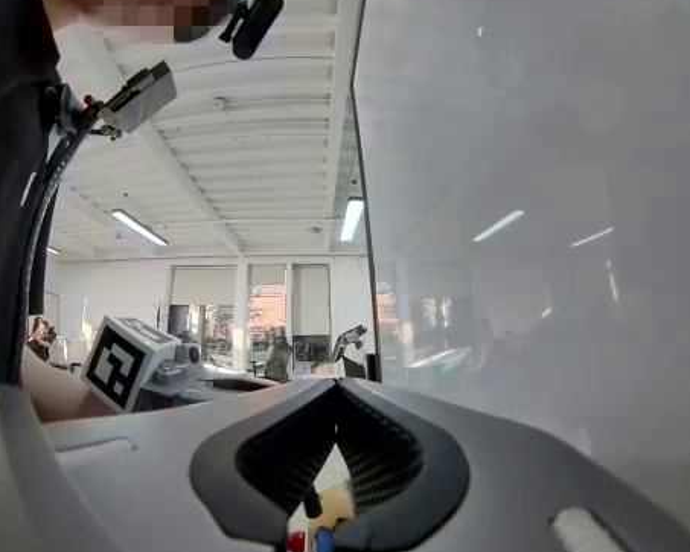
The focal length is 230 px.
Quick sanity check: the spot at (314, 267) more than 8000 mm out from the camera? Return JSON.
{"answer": false}
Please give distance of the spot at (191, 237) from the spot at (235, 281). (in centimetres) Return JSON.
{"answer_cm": 99.6}
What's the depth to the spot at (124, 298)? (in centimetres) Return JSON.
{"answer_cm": 302.4}
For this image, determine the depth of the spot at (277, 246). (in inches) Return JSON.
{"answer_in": 135.8}
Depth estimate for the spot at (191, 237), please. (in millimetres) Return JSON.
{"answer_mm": 3147}
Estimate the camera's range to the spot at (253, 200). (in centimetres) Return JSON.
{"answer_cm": 269.2}
